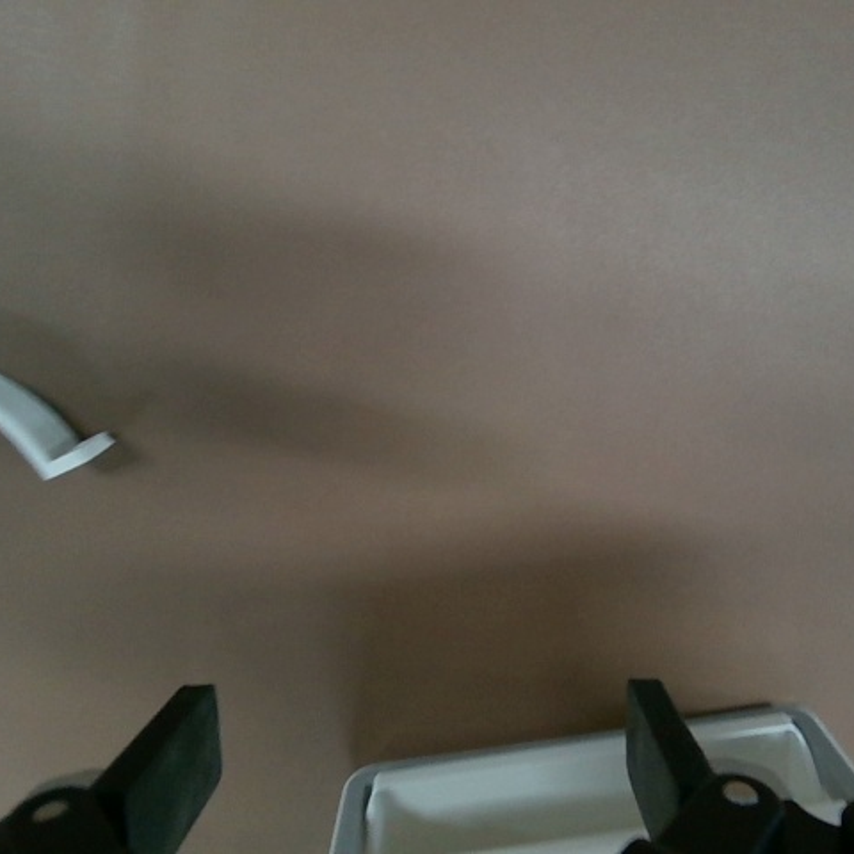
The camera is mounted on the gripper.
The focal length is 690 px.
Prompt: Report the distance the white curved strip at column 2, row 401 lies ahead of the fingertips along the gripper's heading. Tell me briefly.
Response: 6.7 inches more.

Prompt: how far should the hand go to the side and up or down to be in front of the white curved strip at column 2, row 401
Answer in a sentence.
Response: Correction is 8.5 inches to the left and 2.5 inches up.

